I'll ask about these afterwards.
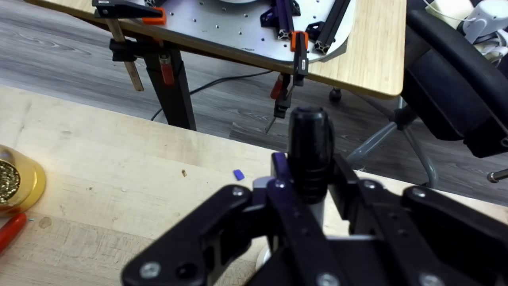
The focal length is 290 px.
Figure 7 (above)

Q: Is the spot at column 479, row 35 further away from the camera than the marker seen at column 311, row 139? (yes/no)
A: Yes.
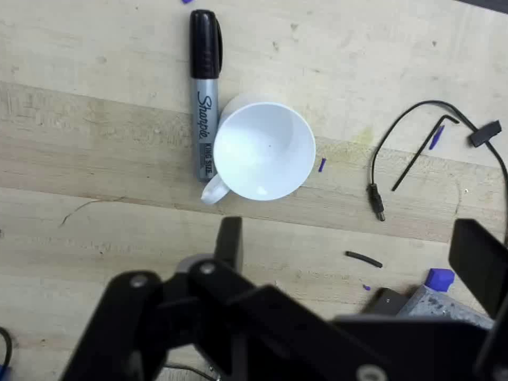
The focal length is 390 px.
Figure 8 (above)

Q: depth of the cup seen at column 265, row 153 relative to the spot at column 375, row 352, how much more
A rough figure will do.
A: 270 mm more distance.
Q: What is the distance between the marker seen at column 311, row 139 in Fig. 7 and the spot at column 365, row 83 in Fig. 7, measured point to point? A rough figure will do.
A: approx 408 mm
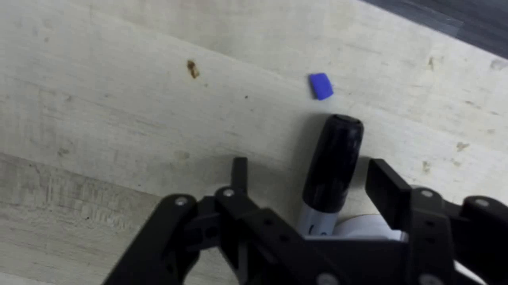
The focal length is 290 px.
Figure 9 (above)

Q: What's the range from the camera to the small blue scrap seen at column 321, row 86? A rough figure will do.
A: Maybe 149 mm.
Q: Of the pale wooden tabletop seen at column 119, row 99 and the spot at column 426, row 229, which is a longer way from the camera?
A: That would be the pale wooden tabletop seen at column 119, row 99.
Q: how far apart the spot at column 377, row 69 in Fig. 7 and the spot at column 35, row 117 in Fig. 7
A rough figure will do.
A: ~522 mm
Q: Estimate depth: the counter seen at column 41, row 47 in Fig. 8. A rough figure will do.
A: Roughly 311 mm.
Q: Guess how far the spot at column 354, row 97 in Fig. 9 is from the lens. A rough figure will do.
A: The spot at column 354, row 97 in Fig. 9 sits about 153 mm away.
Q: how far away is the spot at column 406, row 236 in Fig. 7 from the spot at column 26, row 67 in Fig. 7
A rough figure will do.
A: Around 1706 mm, point to point.
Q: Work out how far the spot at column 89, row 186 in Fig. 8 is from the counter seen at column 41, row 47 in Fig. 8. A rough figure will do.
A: 118 mm
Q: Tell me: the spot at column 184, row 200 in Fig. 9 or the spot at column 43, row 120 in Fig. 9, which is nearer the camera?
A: The spot at column 184, row 200 in Fig. 9.
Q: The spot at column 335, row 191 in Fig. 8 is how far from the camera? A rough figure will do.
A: About 381 mm.
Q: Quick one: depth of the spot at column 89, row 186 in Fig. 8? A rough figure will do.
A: Looks like 358 mm.
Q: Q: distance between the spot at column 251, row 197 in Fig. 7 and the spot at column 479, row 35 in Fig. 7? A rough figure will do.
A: It comes to 1092 mm.
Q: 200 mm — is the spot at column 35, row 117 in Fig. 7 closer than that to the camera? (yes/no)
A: No.
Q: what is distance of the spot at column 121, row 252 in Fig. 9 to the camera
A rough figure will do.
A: Estimated at 191 mm.
